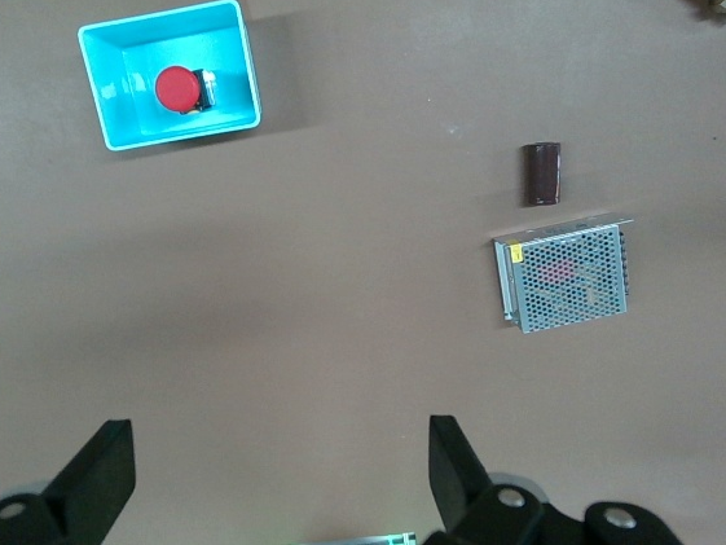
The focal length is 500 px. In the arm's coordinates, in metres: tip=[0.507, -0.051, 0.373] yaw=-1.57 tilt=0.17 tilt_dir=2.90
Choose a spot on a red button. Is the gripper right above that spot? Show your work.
Red button: at (177, 84)
Where the gripper would land: (320, 208)
Gap right in the picture ≈ -0.118 m
Gap up in the picture ≈ 0.125 m
Picture right, in the arm's axes = (cos(yaw), sin(yaw)) = (cos(-1.57), sin(-1.57)) = (0.001, -1.000)
Picture up, in the arm's axes = (-sin(yaw), cos(yaw)) = (1.000, 0.001)
Move = gap right × picture right + gap up × picture up = -0.118 × (0.001, -1.000) + 0.125 × (1.000, 0.001) = (0.125, 0.118) m
Goal = tip + move = (0.507, -0.051) + (0.125, 0.118) = (0.632, 0.067) m
Length of the move = √(0.125² + 0.118²) = 0.172 m
Lined up (within 0.02 m)? 0.172 ≥ 0.02, so no
